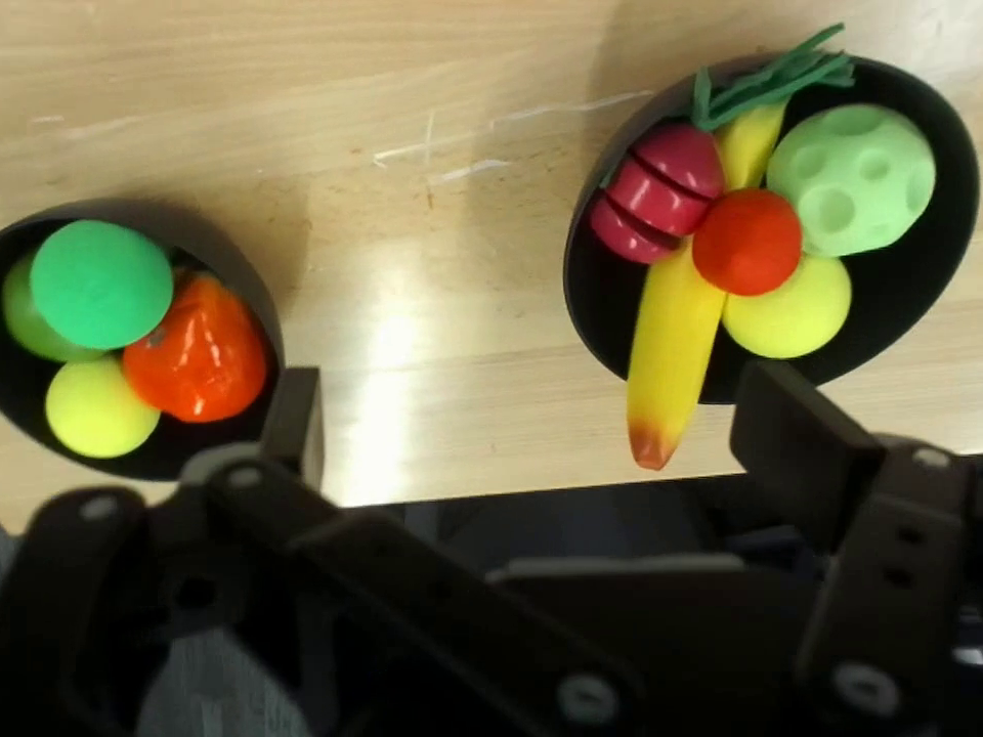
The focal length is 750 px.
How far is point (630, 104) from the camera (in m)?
0.360
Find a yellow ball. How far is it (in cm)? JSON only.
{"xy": [788, 306], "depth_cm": 34.3}
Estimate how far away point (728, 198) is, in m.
0.321
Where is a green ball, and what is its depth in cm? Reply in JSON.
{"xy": [101, 284], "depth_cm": 33.1}
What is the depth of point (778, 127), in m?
0.326
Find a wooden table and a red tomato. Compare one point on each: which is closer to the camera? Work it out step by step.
Wooden table: pixel (421, 247), depth ≈ 41.5 cm
Red tomato: pixel (749, 244), depth ≈ 31.1 cm
Depths: 31.1 < 41.5
Closer to the camera: red tomato
